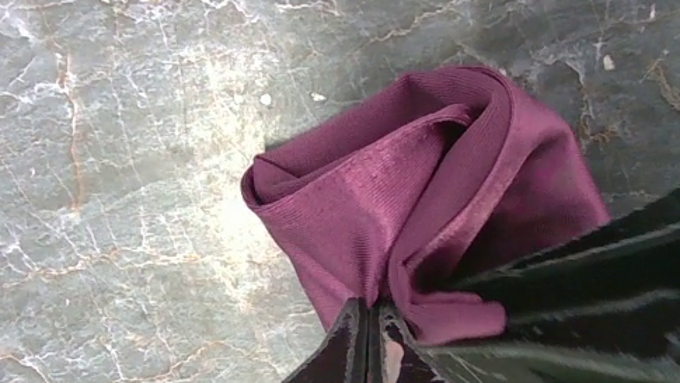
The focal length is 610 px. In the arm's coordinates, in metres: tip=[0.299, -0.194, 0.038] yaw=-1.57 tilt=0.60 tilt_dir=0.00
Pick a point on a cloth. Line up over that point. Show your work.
Cloth: at (435, 185)
Where the gripper would land: (369, 275)
Gap right in the picture: about 0.015 m
Gap up in the picture: about 0.033 m
Picture right, in the arm's axes = (cos(yaw), sin(yaw)) = (cos(-1.57), sin(-1.57)) = (0.001, -1.000)
Picture up, in the arm's axes = (-sin(yaw), cos(yaw)) = (1.000, 0.001)
Move = gap right * picture right + gap up * picture up = 0.015 * (0.001, -1.000) + 0.033 * (1.000, 0.001) = (0.033, -0.015) m
New position = tip + move = (0.299, -0.194) + (0.033, -0.015) = (0.332, -0.209) m
Distance to move = sqrt(0.033^2 + (-0.015)^2) = 0.036 m
Lined up already (within 0.02 m)? 0.036 >= 0.02, so no
